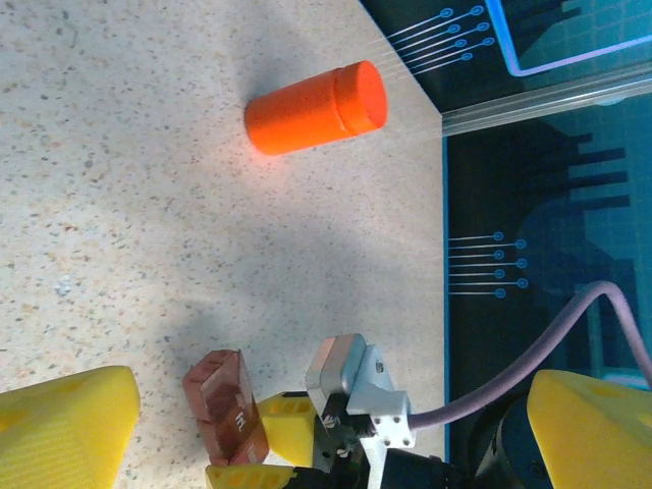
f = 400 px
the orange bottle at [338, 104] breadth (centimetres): 5.1
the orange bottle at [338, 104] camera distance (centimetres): 28.6
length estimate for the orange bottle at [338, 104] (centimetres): 11.6
